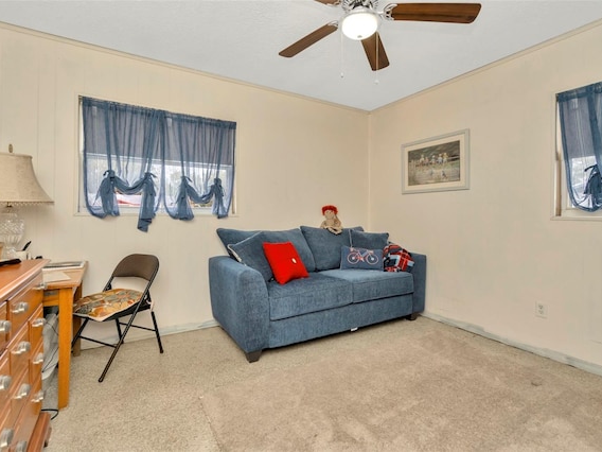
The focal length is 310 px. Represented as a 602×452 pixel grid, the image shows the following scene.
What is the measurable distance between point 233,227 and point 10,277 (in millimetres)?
2134

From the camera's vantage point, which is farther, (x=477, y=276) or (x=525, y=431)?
(x=477, y=276)

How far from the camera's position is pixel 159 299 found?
2855mm

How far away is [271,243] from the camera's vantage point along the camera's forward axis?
297cm

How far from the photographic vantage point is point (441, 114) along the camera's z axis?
327 centimetres

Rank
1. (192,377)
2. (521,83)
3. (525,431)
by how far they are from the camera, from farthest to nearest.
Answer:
(521,83) → (192,377) → (525,431)

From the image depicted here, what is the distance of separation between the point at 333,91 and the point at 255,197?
148cm

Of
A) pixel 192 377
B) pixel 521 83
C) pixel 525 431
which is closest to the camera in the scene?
pixel 525 431

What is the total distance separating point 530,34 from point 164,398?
3.59 m

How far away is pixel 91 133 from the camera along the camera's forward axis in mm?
2558

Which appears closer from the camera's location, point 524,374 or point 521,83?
point 524,374

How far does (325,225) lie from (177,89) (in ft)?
6.75

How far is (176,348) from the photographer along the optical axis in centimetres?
259

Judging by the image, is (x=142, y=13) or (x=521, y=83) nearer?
(x=142, y=13)

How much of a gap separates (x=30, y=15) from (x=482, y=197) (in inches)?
151

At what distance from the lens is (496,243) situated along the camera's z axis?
110 inches

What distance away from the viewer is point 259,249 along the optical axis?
2.85 metres

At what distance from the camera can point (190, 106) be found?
118 inches

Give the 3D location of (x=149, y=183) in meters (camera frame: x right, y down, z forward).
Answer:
(-1.33, -0.38, 2.77)

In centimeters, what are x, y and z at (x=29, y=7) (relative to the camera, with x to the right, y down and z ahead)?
(-181, -145, 210)

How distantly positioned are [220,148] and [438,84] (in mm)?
2350

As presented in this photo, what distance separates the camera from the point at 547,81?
2.47 meters

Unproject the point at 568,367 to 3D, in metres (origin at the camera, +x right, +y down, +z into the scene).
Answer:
(1.97, 1.04, 2.29)
